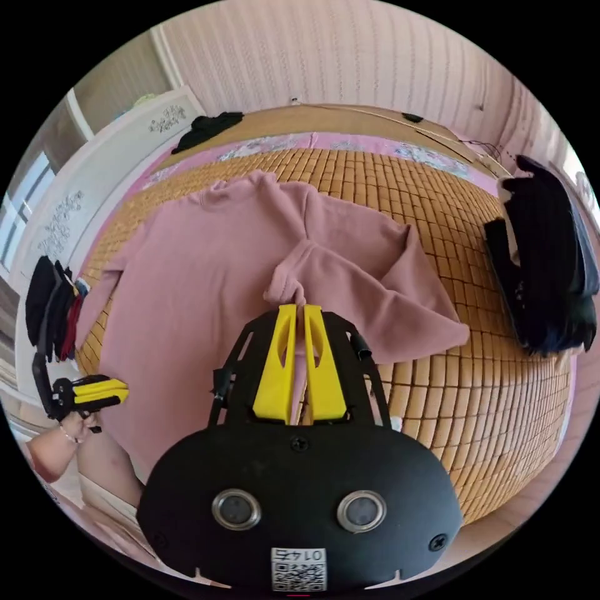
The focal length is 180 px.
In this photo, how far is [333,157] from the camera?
366 mm

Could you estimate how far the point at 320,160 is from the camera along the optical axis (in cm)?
36.3

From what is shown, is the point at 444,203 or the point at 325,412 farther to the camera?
the point at 444,203

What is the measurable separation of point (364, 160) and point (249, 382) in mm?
530

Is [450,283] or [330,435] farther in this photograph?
[450,283]

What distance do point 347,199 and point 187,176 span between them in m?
0.614

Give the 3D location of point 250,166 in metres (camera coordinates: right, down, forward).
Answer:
(-0.147, -0.405, 0.403)

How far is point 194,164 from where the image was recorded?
0.514 metres

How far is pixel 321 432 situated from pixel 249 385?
1.39 inches

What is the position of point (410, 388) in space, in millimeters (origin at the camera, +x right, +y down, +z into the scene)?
(130, 98, 173)

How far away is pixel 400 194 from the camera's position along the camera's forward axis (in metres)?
0.289

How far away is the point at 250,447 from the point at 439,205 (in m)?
0.463

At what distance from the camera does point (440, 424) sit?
14.8 centimetres

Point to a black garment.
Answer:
(207,127)

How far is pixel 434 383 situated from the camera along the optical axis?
16.9cm

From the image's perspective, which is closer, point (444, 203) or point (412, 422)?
point (412, 422)

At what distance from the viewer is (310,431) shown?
47 millimetres

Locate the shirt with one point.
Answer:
(199, 281)

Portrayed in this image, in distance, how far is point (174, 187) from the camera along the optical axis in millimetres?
456

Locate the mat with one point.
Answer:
(450,207)
